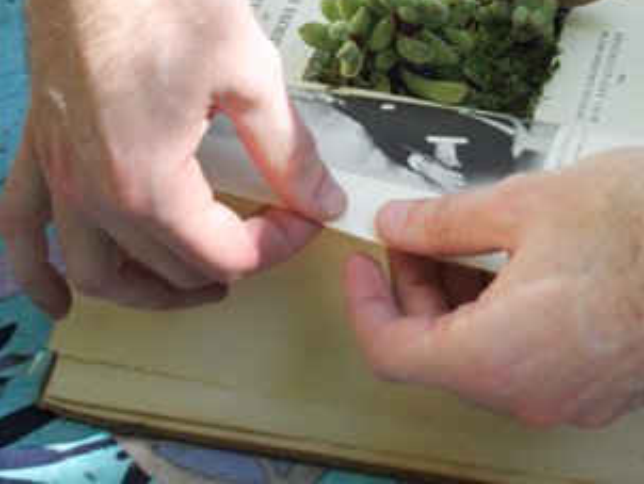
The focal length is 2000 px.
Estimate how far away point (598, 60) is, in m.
0.85
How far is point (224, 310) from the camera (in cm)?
77.2
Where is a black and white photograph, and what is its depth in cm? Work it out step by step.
Pixel: (421, 139)
Opposite edges: (308, 124), (546, 156)
Apparent size = √((546 - 308)² + (156 - 124)²) = 240 px
Actual size ≈ 9.4 cm
Distance from the camera = focal length × actual size / apparent size = 2000 × 9.4 / 240 = 78.3 cm
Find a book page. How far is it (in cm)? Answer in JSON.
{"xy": [598, 43], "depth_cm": 85.6}
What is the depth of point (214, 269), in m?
0.73
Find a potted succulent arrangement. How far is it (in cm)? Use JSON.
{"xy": [457, 24], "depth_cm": 84.9}
